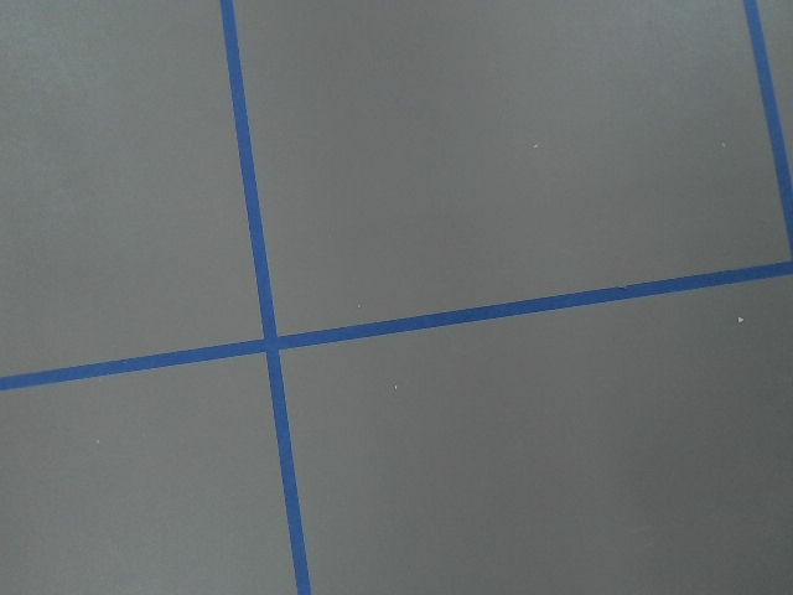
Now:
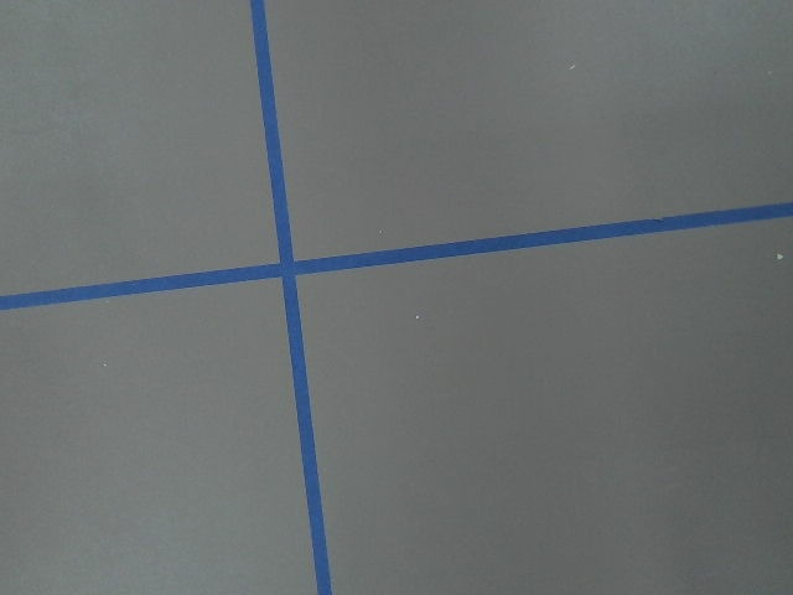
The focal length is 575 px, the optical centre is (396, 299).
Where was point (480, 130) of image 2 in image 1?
[450, 208]
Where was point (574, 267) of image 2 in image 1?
[544, 335]
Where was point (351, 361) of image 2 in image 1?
[333, 431]
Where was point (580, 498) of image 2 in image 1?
[559, 560]
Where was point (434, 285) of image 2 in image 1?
[411, 356]
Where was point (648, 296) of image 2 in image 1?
[616, 361]
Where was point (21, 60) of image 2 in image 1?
[16, 153]
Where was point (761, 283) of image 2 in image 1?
[724, 345]
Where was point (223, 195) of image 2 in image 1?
[208, 275]
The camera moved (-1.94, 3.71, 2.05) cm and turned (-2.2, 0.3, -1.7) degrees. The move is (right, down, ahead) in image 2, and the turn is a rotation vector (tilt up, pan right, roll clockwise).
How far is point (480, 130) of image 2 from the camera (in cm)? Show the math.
Same point in image 1: (450, 208)
Lens distortion: small
With the camera's turn undone = (450, 208) rotated by (2.2, -0.3, 1.7) degrees = (450, 187)
Disparity in y = 187 − 130 = 57 px
Pixels from centre = 187 − 299 = -112 px
Depth = (focal length × move down − pixels from centre × move ahead) / disparity = (575 × 3.71 − (-112) × 2.05) / 57 = (2133.25 − (-229.6)) / 57 = 2362.85 / 57 = 41.5 cm
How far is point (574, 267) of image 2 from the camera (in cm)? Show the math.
Same point in image 1: (544, 335)
Lens distortion: small
With the camera's turn undone = (544, 335) rotated by (2.2, -0.3, 1.7) degrees = (540, 317)
Disparity in y = 317 − 267 = 50 px
Pixels from centre = 317 − 299 = 18 px
Depth = (focal length × move down − pixels from centre × move ahead) / disparity = (575 × 3.71 − 18 × 2.05) / 50 = (2133.25 − 36.9) / 50 = 2096.35 / 50 = 41.9 cm
